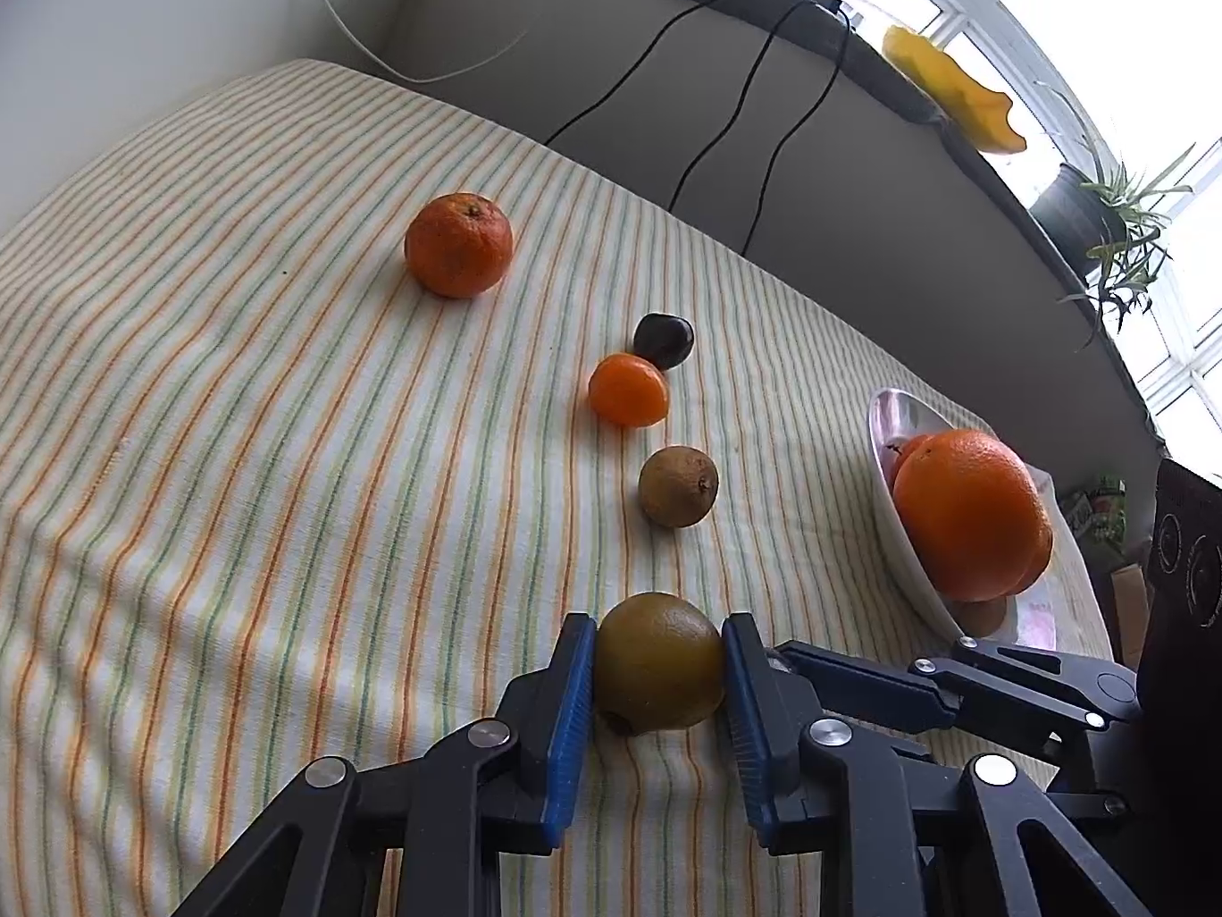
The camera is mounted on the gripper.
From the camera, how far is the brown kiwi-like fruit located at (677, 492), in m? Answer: Roughly 0.162 m
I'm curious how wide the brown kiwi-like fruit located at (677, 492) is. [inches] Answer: Roughly 1.0 in
